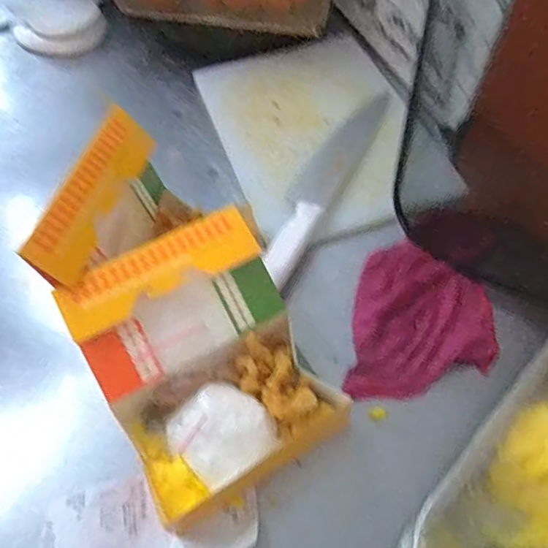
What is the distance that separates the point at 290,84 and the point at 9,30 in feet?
1.652

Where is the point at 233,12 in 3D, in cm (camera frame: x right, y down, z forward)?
(-5.6, -35.9, 67.8)

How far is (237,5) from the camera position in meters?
0.671

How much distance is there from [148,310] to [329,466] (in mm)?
206

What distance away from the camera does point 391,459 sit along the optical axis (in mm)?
437

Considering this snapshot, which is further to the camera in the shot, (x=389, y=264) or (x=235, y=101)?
(x=235, y=101)

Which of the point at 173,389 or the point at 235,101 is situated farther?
the point at 235,101

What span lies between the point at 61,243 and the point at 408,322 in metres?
0.328

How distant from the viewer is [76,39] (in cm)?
80.5

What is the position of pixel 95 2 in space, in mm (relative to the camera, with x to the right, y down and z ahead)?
(-290, -440, 803)

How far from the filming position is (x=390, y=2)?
67.3cm

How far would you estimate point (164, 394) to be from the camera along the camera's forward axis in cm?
44.1

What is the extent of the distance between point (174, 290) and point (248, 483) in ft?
0.587

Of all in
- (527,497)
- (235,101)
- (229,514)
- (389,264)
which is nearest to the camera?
(527,497)

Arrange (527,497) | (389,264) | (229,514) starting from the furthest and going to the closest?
(389,264), (229,514), (527,497)

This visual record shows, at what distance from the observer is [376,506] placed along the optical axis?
41.7 centimetres

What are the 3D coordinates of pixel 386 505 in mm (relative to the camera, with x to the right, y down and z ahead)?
(95, 195, 417)

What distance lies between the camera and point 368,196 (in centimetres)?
57.8

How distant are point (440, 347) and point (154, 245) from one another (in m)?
0.287

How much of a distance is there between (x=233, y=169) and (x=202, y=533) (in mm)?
407

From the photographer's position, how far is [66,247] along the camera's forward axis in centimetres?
40.7

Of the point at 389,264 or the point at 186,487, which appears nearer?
the point at 186,487

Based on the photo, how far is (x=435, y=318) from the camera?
0.491 metres
